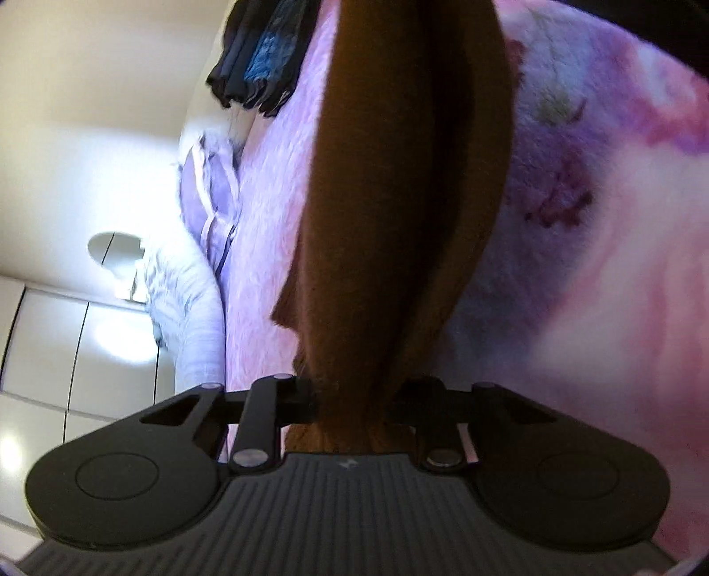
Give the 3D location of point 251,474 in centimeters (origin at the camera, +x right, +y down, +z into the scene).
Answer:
(-1.9, 3.8, 5.6)

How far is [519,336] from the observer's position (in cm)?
11.7

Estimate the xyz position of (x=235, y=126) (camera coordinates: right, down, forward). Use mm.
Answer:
(-405, -571, 1047)

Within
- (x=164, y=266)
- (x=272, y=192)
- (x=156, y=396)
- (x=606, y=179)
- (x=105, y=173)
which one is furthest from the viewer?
(x=156, y=396)

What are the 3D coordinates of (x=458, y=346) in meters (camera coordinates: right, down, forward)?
(0.051, 0.029, 0.145)

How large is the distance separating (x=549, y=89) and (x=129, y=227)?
1.907 m

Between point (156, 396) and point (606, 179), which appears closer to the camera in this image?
point (606, 179)

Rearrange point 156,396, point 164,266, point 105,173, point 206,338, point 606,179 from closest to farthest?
point 606,179, point 206,338, point 164,266, point 105,173, point 156,396

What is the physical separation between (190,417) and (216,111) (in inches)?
49.29

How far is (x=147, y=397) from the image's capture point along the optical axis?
1.514 m

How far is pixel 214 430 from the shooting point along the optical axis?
7.7cm

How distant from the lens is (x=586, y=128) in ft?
0.309

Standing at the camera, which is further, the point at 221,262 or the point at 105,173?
the point at 105,173

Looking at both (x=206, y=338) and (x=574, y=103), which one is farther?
(x=206, y=338)

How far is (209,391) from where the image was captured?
0.089 meters

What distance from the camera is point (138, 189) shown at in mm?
1350

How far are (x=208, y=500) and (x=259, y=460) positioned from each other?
1.6 cm

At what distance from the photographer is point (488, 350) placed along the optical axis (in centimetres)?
13.0

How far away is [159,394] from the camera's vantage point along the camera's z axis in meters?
1.563

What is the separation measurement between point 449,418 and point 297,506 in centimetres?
4.5

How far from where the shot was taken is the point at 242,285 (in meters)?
0.660

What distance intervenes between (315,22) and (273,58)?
0.135 meters

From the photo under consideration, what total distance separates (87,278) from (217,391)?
2226mm
